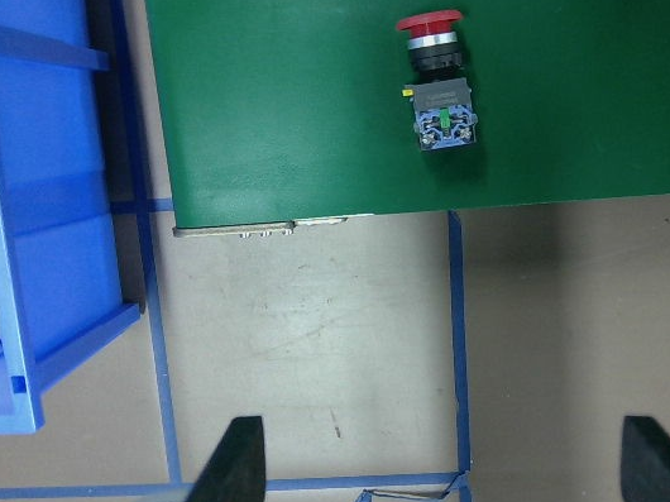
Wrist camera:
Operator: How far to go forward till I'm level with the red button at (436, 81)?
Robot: approx. 8.3 in
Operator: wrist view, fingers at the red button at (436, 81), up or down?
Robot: up
